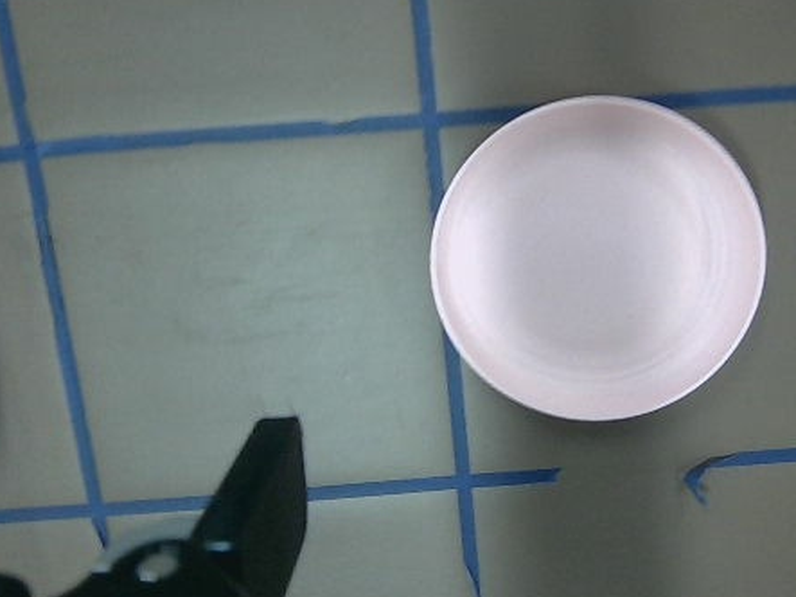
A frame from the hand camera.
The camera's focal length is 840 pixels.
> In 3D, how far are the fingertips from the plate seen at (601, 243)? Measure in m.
0.364 m.
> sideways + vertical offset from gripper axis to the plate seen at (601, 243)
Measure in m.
Right: 0.046 m, down: 0.042 m.
